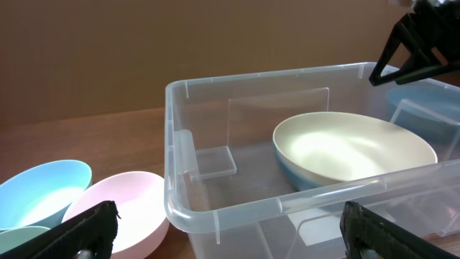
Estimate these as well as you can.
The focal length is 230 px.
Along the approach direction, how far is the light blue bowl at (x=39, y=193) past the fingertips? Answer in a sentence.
The approach depth from the fingertips to the light blue bowl at (x=39, y=193) is about 18.6 centimetres.

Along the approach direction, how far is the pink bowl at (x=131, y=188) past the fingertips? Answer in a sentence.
The approach depth from the fingertips to the pink bowl at (x=131, y=188) is about 17.4 centimetres.

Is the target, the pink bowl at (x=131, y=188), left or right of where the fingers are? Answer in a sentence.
Compared with the jaws, the pink bowl at (x=131, y=188) is off to the left.

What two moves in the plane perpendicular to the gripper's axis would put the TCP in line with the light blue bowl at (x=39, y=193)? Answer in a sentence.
To line the gripper up with the light blue bowl at (x=39, y=193) in its own frame, it should move 27.5 centimetres to the left and 15.6 centimetres down.

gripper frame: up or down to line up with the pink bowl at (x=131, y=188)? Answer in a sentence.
For pointing at the pink bowl at (x=131, y=188), the required vertical shift in the end effector's frame is down.

